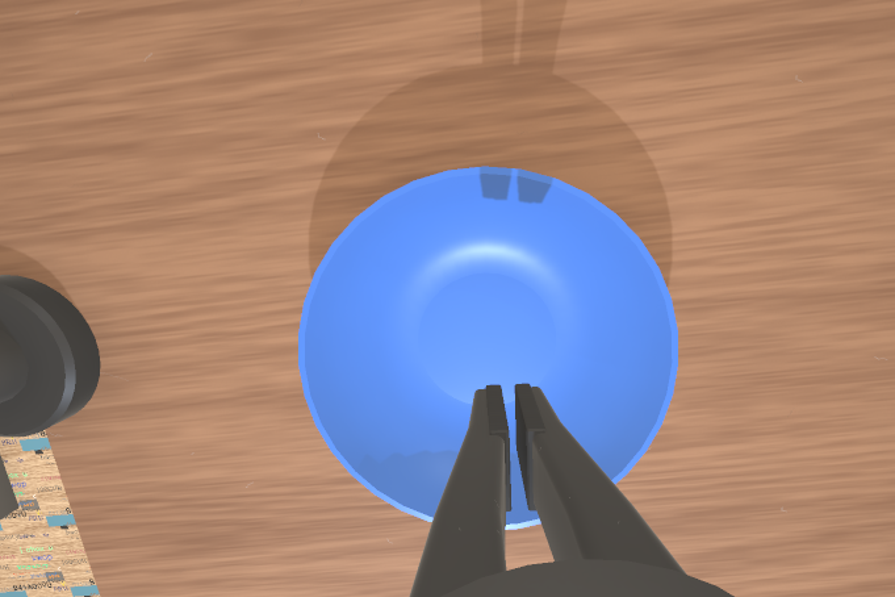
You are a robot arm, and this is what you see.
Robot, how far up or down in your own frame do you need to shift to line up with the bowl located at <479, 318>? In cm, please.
1.5cm up relative to the gripper axis.
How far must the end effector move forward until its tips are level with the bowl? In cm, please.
9.9cm more.
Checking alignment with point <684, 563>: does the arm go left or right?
Right, as far as I can tell.
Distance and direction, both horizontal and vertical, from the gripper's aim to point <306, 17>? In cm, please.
Approximately 9.3cm to the left and 16.5cm up.
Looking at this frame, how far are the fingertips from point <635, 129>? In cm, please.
16.5cm in a straight line.
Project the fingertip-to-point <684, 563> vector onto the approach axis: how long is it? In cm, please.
Point <684, 563> is 10.3cm ahead.
